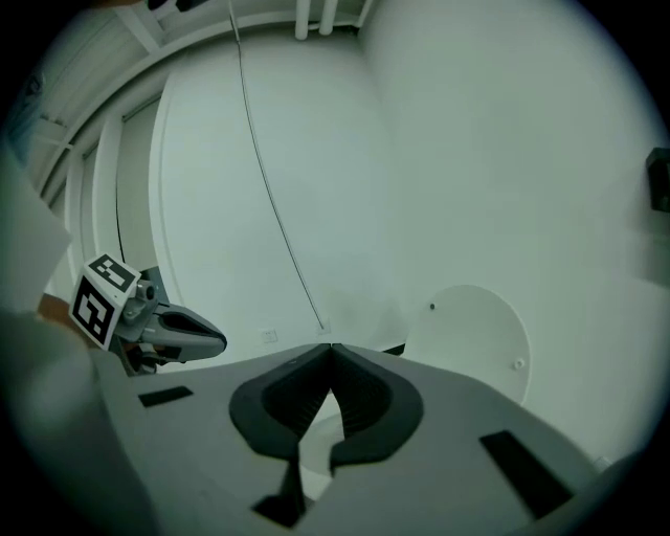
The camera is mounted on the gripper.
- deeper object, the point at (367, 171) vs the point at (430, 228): the point at (367, 171)
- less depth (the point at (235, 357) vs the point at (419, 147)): the point at (419, 147)
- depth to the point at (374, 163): 0.81m
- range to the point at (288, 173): 0.74m
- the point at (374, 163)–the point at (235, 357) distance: 1.50m
